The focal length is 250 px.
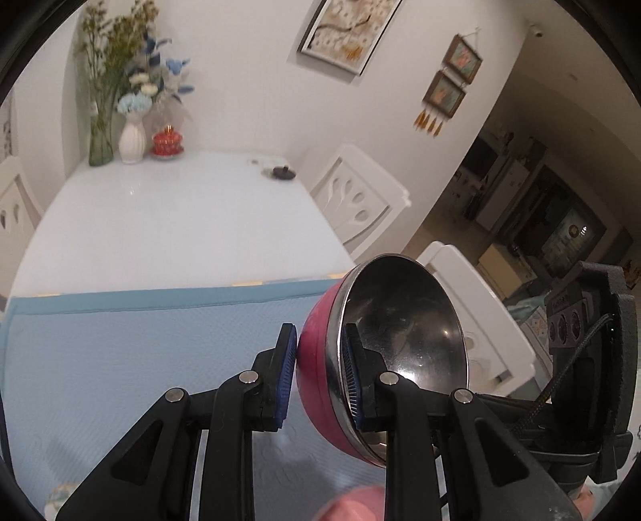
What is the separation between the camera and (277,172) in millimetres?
751

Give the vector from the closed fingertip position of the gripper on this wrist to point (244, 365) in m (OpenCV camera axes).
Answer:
(-0.100, 0.099, 0.174)

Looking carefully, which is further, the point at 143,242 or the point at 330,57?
the point at 330,57

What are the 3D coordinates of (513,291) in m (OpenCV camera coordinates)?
(2.384, 0.292, 2.294)

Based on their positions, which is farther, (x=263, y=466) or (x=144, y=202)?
(x=144, y=202)

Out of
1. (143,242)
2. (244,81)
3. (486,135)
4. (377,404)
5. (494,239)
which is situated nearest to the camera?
(377,404)

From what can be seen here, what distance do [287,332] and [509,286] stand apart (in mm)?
3260

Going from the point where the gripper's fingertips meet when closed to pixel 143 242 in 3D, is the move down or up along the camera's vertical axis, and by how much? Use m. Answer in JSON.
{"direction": "up", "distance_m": 0.083}

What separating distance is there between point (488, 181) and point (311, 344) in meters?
5.182

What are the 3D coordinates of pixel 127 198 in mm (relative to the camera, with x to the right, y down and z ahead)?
(-458, -164, 439)

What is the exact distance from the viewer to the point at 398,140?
3.336 ft

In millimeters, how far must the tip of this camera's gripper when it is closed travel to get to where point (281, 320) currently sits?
259

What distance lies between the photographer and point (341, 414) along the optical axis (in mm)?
81

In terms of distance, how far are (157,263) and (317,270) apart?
0.316 meters

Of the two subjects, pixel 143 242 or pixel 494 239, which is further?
pixel 494 239

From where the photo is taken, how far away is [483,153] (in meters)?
3.143

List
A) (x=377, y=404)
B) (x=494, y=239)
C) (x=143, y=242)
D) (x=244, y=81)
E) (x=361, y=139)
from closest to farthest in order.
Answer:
(x=377, y=404) → (x=143, y=242) → (x=244, y=81) → (x=361, y=139) → (x=494, y=239)

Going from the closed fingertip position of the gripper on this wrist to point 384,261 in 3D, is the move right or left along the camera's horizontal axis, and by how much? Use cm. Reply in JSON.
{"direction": "right", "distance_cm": 4.1}

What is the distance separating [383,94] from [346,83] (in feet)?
0.593

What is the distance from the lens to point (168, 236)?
1.364 feet

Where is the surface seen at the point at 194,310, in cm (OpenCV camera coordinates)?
(-18.6, 6.4, 33.0)

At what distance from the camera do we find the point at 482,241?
3.756 metres

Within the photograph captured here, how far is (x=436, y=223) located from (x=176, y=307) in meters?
3.610

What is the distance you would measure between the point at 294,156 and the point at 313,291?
0.678m

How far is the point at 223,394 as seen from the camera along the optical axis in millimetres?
67

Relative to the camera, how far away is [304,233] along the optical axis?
0.584 m

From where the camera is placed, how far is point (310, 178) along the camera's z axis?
39.94 inches
